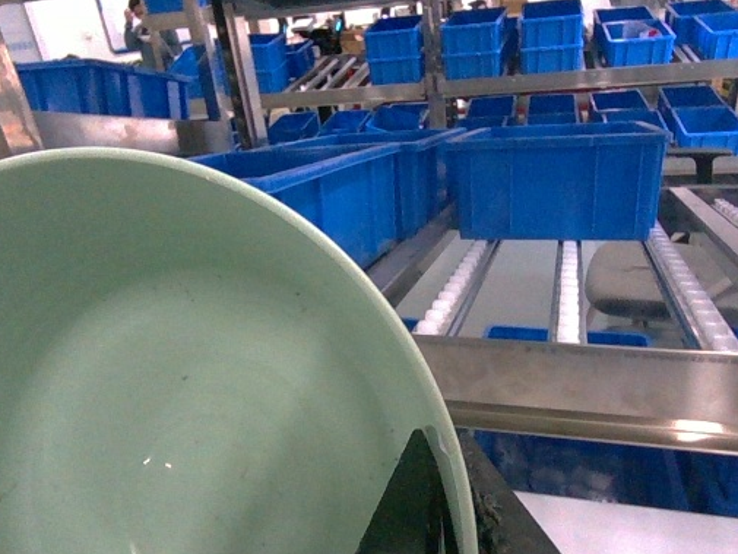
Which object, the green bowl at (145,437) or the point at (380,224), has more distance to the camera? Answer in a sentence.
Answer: The point at (380,224) is the farther one.
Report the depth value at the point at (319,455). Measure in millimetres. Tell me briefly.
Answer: Around 116 millimetres.
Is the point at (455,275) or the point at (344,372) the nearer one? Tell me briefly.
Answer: The point at (344,372), it seems.
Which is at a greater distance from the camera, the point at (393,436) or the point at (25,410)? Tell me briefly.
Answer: Probably the point at (25,410).
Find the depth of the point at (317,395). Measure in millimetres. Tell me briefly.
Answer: Looks like 115 millimetres.
